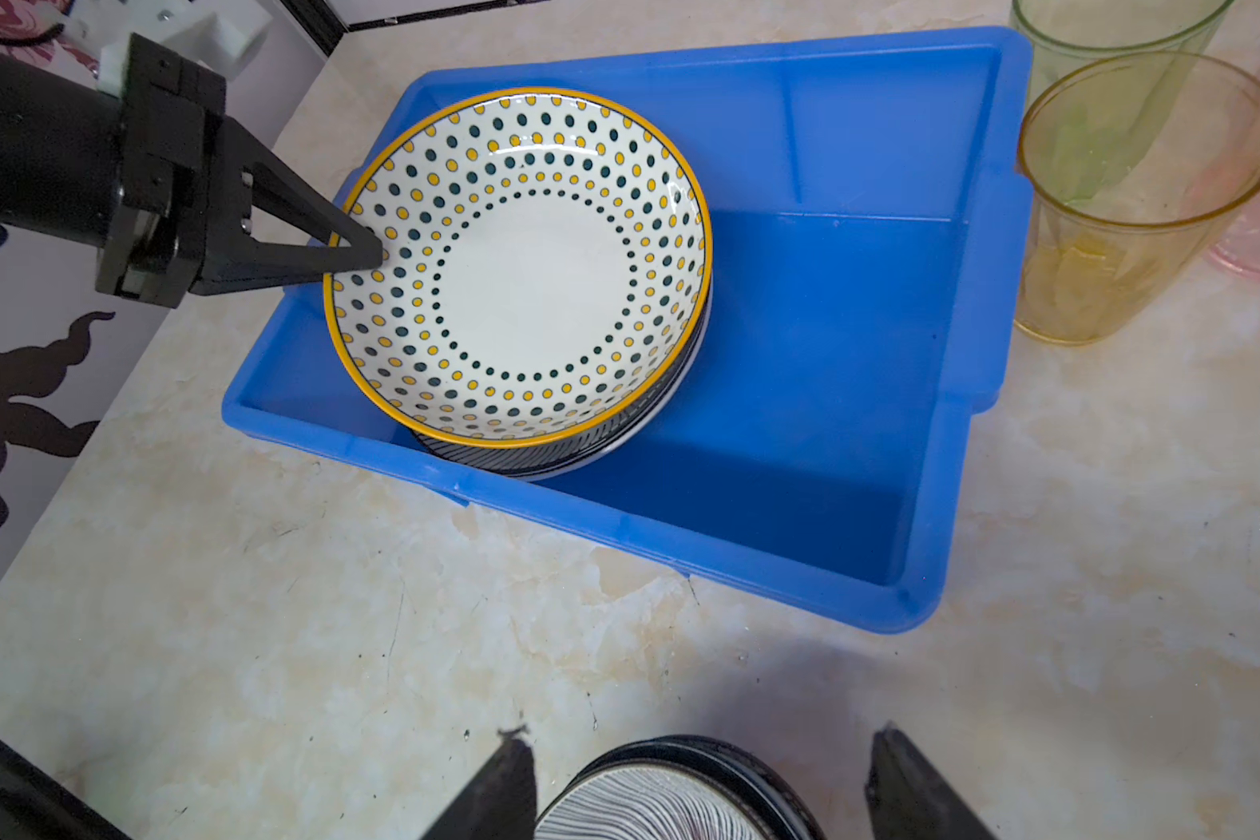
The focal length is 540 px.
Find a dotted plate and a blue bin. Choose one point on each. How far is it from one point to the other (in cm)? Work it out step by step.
Dotted plate: pixel (527, 307), depth ≈ 31.1 cm
Blue bin: pixel (788, 484), depth ≈ 28.1 cm
Gap across the image ≈ 17.3 cm
Depth gap = 31.1 - 28.1 = 3.0 cm
Total distance = √(gap across the image² + depth gap²) = √(17.3² + 3.0²) = 17.6 cm
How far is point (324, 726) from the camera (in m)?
0.314
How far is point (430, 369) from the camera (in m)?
0.295
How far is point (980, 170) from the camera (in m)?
0.207
